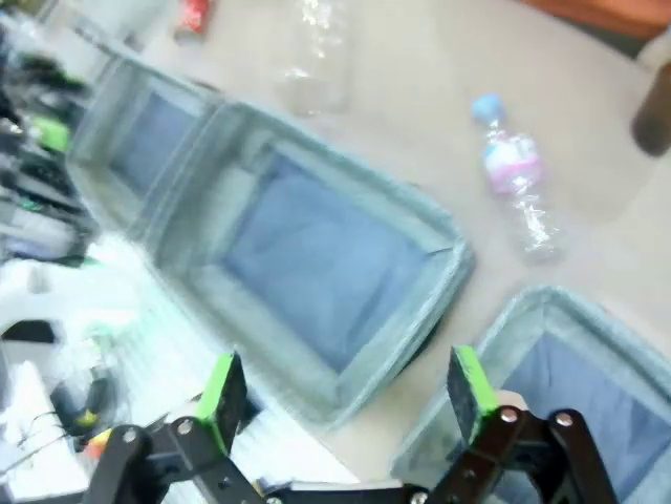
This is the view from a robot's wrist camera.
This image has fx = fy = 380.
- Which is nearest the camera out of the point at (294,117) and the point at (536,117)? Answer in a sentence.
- In the comparison between the point at (294,117) and the point at (536,117), the closer to the camera is the point at (536,117).
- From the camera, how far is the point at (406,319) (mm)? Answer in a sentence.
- Looking through the camera, the point at (406,319) is about 361 mm away.
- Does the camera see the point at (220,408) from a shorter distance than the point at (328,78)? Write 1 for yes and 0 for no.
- 1
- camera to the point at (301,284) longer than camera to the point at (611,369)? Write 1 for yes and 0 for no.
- 1
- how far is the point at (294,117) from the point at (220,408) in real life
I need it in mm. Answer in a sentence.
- Between the point at (220,408) and the point at (294,117), the distance is 442 mm.
